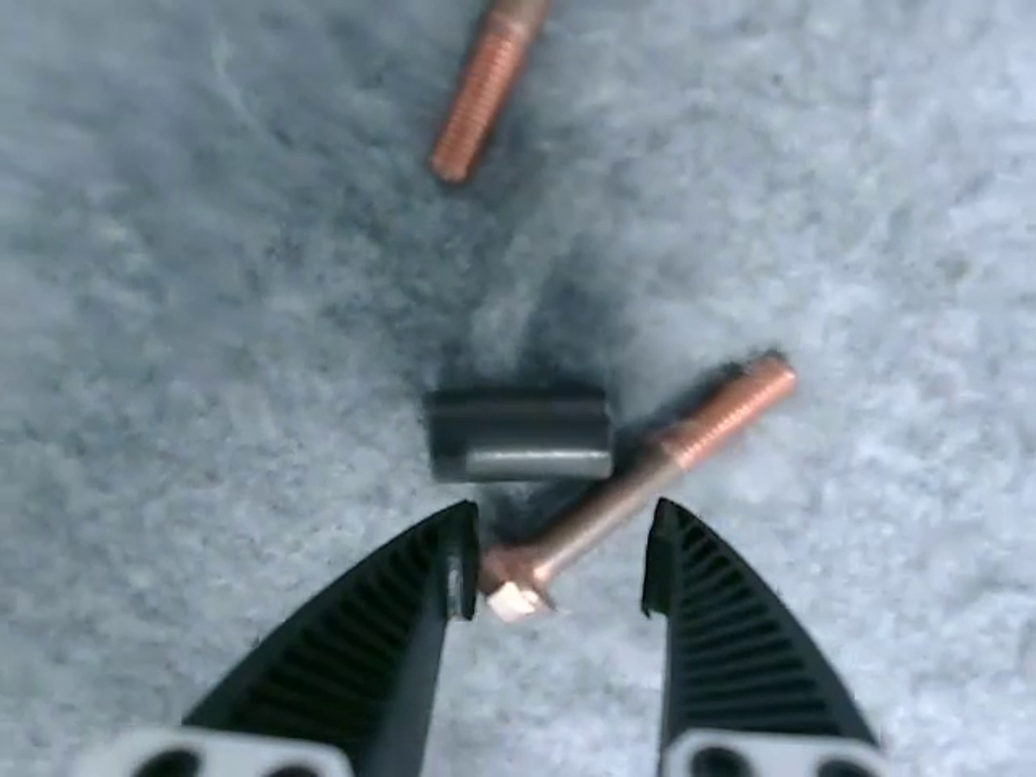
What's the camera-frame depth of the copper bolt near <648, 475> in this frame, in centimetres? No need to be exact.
14 centimetres.
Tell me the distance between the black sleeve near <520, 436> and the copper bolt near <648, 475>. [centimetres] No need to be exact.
3 centimetres.
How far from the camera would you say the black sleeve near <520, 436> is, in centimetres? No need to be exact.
13 centimetres.
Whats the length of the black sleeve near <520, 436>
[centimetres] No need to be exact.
3 centimetres.
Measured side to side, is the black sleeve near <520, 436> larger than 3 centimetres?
No.
